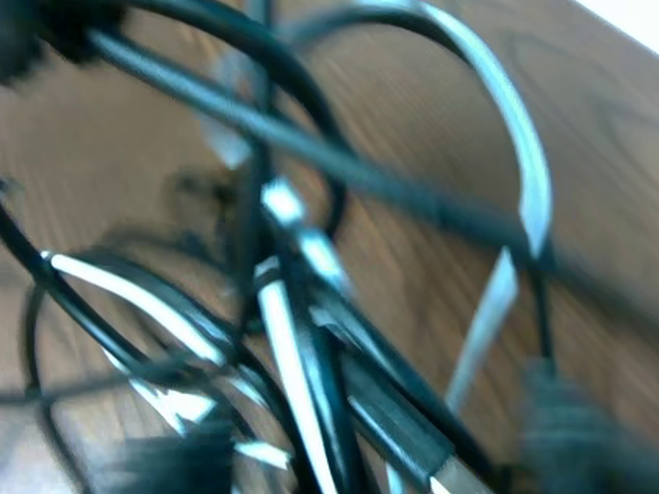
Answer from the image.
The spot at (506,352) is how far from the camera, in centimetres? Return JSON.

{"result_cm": 29.6}

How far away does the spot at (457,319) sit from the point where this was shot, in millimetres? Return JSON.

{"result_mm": 309}

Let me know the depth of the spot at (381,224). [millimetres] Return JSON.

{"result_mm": 350}

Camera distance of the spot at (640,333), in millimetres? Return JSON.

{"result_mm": 298}

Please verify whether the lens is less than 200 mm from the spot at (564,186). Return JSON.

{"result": false}

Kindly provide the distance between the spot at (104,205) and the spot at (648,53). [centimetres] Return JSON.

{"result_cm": 48.1}

